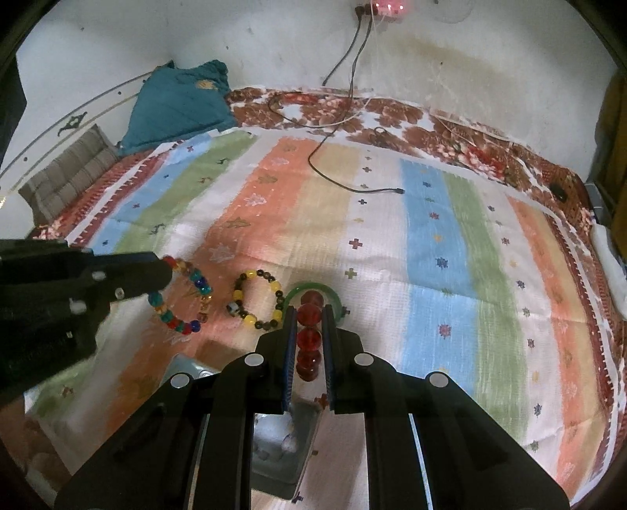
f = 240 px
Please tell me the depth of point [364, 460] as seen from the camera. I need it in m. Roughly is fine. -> 0.17
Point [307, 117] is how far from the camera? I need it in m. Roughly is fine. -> 0.67
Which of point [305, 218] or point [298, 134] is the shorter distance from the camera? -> point [305, 218]
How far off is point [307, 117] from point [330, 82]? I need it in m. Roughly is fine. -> 0.26
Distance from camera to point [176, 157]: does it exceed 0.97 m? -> No.
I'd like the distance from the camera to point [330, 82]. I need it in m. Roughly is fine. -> 0.75
